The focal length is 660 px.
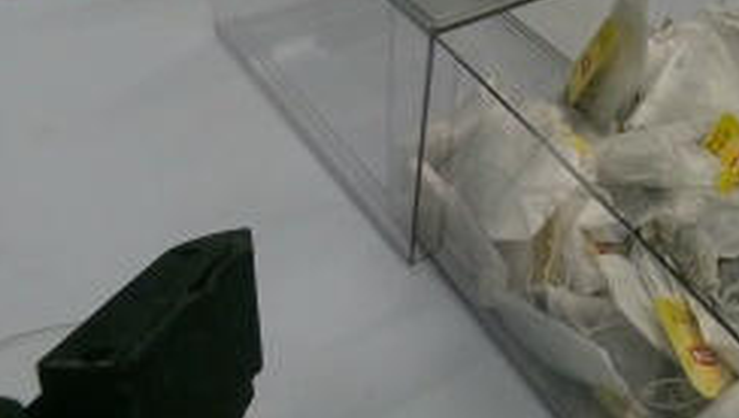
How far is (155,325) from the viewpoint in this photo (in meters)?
0.073

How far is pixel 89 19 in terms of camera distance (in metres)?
0.365

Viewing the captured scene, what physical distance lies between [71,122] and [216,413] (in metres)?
0.264

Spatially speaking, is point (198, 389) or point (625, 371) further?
point (625, 371)

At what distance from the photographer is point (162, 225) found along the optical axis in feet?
0.897

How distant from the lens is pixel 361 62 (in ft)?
0.747

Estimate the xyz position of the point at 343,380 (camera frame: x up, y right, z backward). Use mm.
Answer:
(-60, -8, -229)

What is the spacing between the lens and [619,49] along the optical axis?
0.787 ft

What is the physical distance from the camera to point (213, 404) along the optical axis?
83mm

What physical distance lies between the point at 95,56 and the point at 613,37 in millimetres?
251

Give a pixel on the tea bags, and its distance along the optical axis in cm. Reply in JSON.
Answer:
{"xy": [649, 213], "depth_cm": 20.8}

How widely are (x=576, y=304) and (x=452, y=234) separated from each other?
58mm

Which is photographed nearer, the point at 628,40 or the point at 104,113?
the point at 628,40

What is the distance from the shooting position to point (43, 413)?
0.068 metres

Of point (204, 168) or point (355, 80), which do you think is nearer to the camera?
point (355, 80)

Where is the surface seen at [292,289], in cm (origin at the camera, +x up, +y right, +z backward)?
(-3.1, -2.9, -25.4)

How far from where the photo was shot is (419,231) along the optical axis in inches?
9.91

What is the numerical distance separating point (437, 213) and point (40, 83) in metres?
0.210
